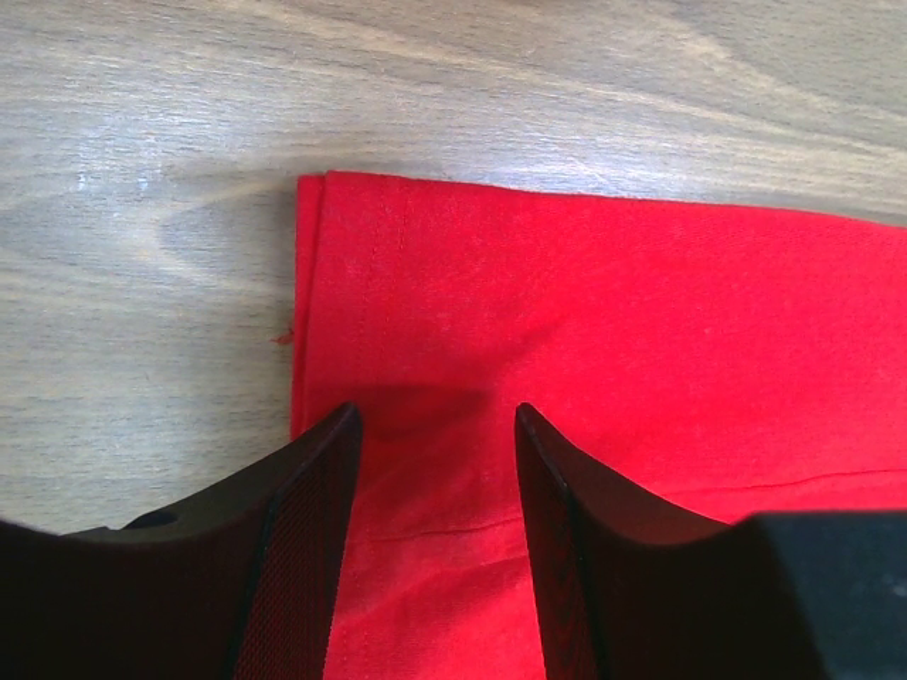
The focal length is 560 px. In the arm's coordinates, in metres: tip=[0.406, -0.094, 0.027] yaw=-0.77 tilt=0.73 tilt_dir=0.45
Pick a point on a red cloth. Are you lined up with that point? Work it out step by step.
Red cloth: pixel (716, 347)
Going straight down, the gripper lands at: (426, 407)
Error right in the image: about 0.095 m
Error up in the image: about 0.011 m
Image right, in the arm's axes = (cos(yaw), sin(yaw)) = (cos(-0.77), sin(-0.77)) = (0.718, -0.696)
Image up, in the arm's axes = (-sin(yaw), cos(yaw)) = (0.696, 0.718)
Move = error right * image right + error up * image up = 0.095 * (0.718, -0.696) + 0.011 * (0.696, 0.718) = (0.076, -0.058) m
New position = tip + move = (0.406, -0.094) + (0.076, -0.058) = (0.482, -0.152) m
Length of the move = sqrt(0.076^2 + (-0.058)^2) = 0.096 m
Lined up (within 0.02 m)? 0.096 >= 0.02, so no
